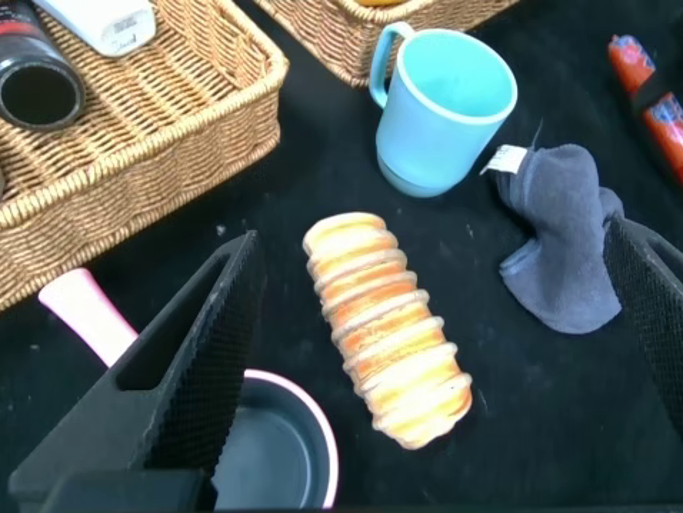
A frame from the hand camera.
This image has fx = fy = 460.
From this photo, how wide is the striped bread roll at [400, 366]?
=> 5.6 centimeters
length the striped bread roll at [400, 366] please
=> 14.1 centimeters
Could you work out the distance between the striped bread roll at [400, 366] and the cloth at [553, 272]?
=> 14.1 centimeters
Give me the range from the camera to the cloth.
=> 32.7 centimeters
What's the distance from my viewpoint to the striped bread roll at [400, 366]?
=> 25.1 centimeters
